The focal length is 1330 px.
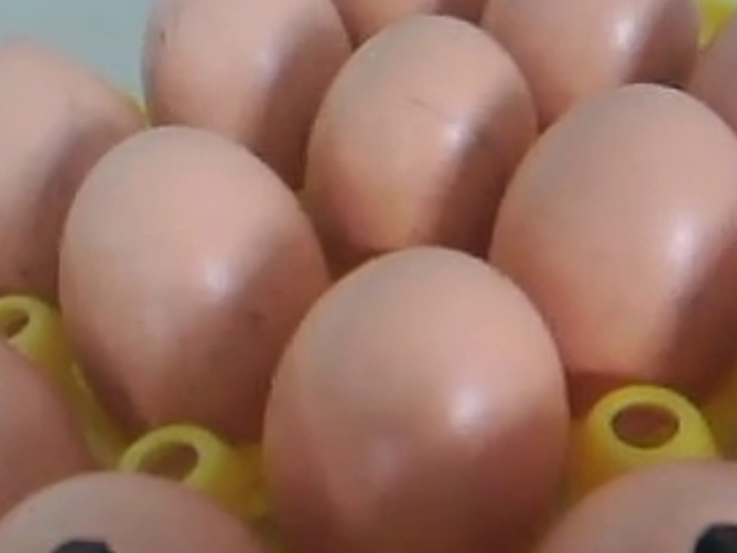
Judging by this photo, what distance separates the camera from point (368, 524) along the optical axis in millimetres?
178

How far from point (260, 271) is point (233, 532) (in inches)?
2.47

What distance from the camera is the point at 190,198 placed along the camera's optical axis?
0.218m

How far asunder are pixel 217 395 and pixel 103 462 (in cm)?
2.2

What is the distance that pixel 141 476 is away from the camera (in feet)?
0.560

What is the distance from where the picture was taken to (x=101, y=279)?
0.216 metres

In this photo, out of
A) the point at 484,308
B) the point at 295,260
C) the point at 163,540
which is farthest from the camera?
the point at 295,260

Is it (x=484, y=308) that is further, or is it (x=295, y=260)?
(x=295, y=260)

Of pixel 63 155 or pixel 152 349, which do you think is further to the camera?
pixel 63 155

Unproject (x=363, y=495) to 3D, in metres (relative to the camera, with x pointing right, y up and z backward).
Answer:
(-0.001, -0.029, -0.177)

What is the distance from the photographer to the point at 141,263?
21.3cm

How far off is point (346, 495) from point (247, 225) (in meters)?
0.058

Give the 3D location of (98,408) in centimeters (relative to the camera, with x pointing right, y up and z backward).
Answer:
(-4.6, -2.2, -22.7)

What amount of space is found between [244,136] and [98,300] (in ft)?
0.227

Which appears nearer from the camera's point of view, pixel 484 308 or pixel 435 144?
pixel 484 308

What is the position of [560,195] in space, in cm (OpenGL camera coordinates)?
(3.0, 1.3, -21.0)

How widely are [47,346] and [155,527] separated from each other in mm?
76

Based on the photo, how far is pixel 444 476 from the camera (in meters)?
0.175

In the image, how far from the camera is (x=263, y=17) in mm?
275

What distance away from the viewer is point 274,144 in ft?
0.906

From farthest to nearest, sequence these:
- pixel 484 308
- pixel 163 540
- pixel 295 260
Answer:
1. pixel 295 260
2. pixel 484 308
3. pixel 163 540

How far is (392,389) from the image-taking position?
0.178m
